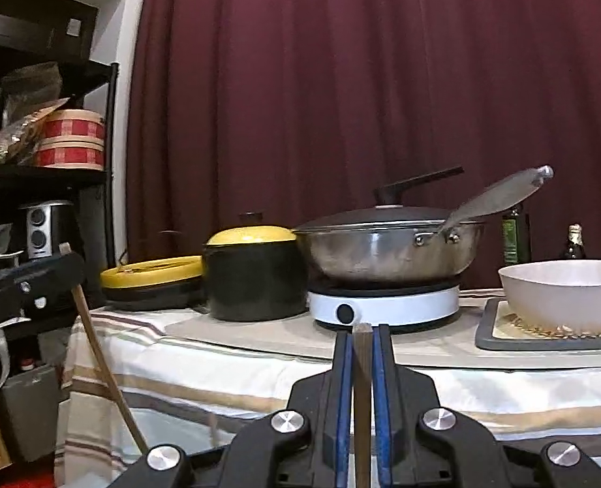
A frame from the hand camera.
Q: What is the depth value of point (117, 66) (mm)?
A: 1098 millimeters.
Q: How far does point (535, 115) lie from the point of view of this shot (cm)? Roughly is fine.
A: 76 centimeters.
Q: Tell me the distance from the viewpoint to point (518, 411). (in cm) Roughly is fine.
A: 35 centimeters.
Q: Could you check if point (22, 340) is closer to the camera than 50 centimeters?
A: No.
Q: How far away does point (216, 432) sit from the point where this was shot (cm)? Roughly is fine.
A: 54 centimeters.
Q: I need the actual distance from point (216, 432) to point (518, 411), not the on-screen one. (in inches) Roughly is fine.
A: 16 inches.
